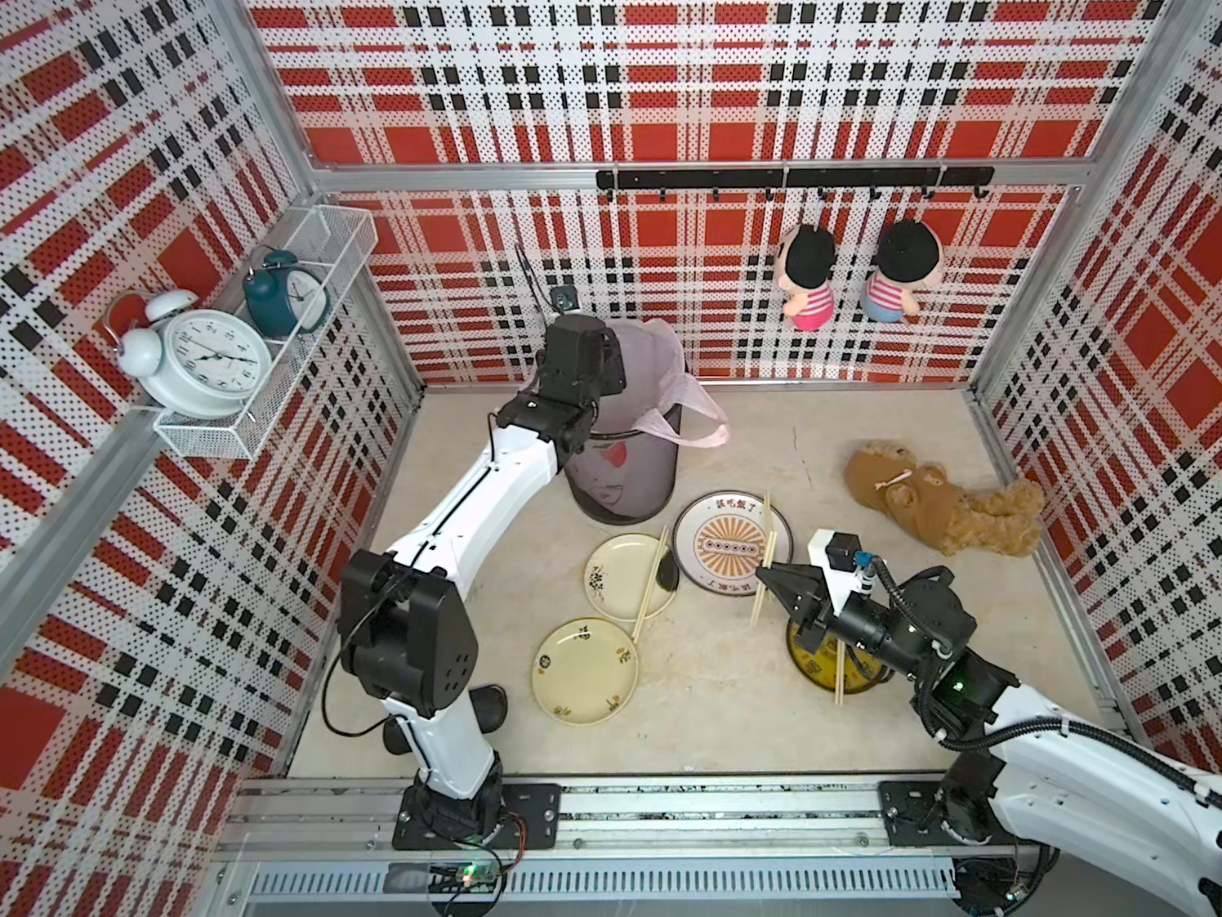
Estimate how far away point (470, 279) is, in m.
1.09
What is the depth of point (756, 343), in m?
1.24
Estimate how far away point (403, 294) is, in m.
1.10
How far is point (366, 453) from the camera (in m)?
1.11
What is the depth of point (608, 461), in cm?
88.3
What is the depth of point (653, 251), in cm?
105.1
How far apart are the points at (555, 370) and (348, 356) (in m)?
0.60
